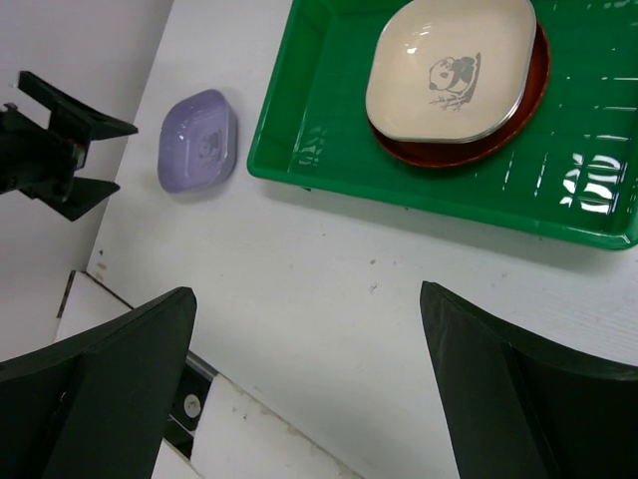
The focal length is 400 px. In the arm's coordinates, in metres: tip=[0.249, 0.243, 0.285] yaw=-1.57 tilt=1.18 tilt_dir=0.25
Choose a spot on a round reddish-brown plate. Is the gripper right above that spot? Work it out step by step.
Round reddish-brown plate: pixel (426, 155)
Going straight down, the gripper lands at: (462, 318)
Gap right in the image ≈ -0.012 m
Gap up in the image ≈ 0.152 m
Image right, in the arm's axes = (cos(yaw), sin(yaw)) = (cos(-1.57), sin(-1.57)) = (0.001, -1.000)
Image up, in the arm's axes = (-sin(yaw), cos(yaw)) = (1.000, 0.001)
Move = gap right × image right + gap up × image up = -0.012 × (0.001, -1.000) + 0.152 × (1.000, 0.001) = (0.152, 0.012) m
New position = tip + move = (0.249, 0.243) + (0.152, 0.012) = (0.401, 0.255) m
Length of the move = √(0.152² + 0.012²) = 0.152 m
Lined up (within 0.02 m)? 0.152 ≥ 0.02, so no
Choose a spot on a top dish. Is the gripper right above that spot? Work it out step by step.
Top dish: pixel (449, 77)
Going straight down, the gripper lands at: (462, 318)
Gap right in the image ≈ 0.018 m, ignoring height (the point only appears left of the landing spot because of the viewpoint)
Gap up in the image ≈ 0.224 m
Image right, in the arm's axes = (cos(yaw), sin(yaw)) = (cos(-1.57), sin(-1.57)) = (0.001, -1.000)
Image up, in the arm's axes = (-sin(yaw), cos(yaw)) = (1.000, 0.001)
Move = gap right × image right + gap up × image up = 0.018 × (0.001, -1.000) + 0.224 × (1.000, 0.001) = (0.224, -0.018) m
New position = tip + move = (0.249, 0.243) + (0.224, -0.018) = (0.473, 0.225) m
Length of the move = √(0.224² + (-0.018)²) = 0.225 m
Lined up (within 0.02 m)? 0.225 ≥ 0.02, so no
